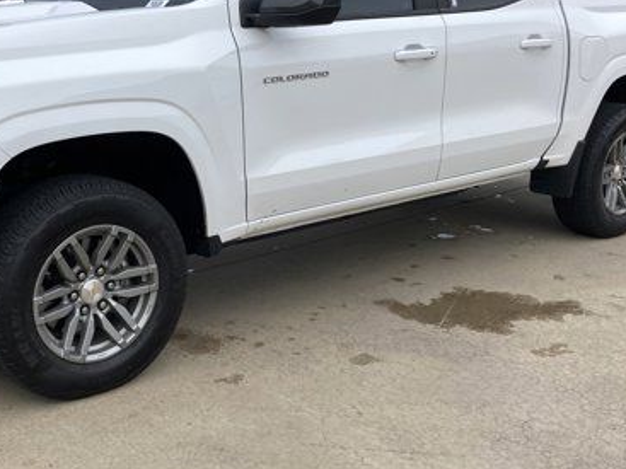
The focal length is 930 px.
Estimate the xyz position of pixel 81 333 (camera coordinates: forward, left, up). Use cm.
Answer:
(348, 88, -38)

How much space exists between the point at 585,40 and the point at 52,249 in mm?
3391

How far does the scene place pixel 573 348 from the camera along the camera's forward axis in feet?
13.7

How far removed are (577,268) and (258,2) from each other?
257cm

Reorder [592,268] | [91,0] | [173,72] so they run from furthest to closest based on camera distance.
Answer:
[592,268] → [91,0] → [173,72]

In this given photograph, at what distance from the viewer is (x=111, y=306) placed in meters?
3.52

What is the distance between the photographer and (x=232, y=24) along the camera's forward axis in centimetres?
365

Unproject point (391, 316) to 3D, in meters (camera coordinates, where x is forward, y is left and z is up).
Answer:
(4.49, -0.37, -0.39)

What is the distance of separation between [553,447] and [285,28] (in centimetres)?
188

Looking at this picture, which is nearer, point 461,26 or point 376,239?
point 461,26

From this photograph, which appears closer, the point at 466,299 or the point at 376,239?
the point at 466,299

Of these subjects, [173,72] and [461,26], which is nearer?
[173,72]

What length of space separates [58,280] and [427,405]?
4.78 feet

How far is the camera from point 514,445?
10.9 feet

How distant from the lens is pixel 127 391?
11.9ft

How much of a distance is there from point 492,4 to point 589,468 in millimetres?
2558

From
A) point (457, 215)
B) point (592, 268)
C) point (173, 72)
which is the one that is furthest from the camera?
point (457, 215)

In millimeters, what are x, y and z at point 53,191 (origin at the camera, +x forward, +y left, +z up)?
(3279, 930, 153)

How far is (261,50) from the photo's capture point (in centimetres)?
372

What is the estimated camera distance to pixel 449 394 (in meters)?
3.68

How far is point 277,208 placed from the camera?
392cm

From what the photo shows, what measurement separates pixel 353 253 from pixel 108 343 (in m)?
2.22

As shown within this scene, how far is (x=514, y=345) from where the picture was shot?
165 inches
